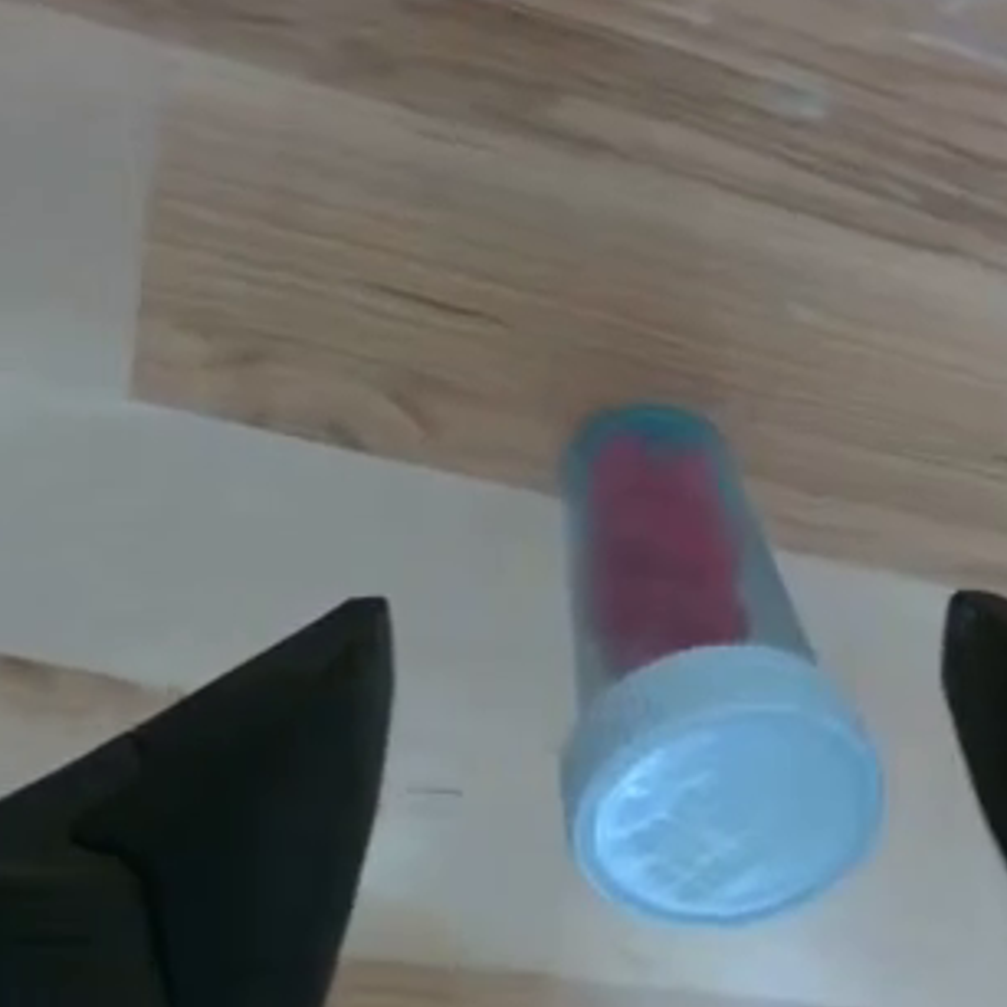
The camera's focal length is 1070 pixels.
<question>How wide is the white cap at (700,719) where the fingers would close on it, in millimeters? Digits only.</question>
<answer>26</answer>
